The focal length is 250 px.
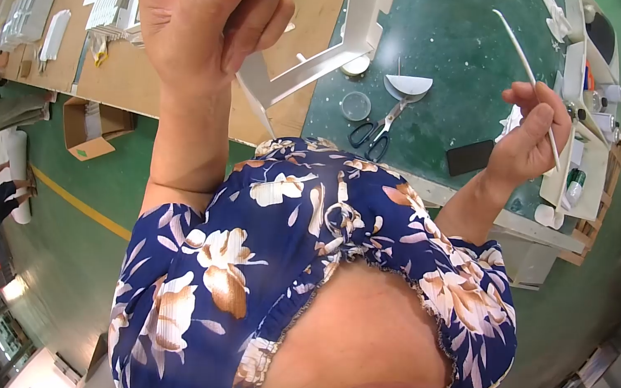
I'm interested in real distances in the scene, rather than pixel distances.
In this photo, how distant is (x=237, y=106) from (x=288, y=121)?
134 millimetres

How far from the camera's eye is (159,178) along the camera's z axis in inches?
9.06

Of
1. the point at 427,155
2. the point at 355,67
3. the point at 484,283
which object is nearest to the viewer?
the point at 484,283

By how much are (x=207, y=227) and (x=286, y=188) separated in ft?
0.257

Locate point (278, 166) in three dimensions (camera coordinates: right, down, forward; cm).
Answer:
(-3.2, -2.7, 25.5)

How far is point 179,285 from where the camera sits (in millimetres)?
152

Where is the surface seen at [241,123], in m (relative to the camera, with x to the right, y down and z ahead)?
(-0.169, -0.170, 0.591)

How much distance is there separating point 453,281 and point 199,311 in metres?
0.206

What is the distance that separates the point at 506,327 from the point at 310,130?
1.754 feet

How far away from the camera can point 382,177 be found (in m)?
0.268

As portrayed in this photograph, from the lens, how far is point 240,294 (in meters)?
0.151

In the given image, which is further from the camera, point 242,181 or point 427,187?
point 427,187

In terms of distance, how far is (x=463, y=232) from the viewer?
29.7 cm

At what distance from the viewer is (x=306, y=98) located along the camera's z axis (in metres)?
0.552

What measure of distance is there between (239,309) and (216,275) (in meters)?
0.030

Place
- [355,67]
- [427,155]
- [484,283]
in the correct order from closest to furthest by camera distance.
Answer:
[484,283]
[355,67]
[427,155]

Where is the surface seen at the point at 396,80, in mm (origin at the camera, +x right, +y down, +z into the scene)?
(191, -251, 500)

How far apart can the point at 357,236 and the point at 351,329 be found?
0.071 m

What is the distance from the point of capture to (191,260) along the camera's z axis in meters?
0.169

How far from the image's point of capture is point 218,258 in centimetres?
17.1

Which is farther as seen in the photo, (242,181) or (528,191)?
(528,191)

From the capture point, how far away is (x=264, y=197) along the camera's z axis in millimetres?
212
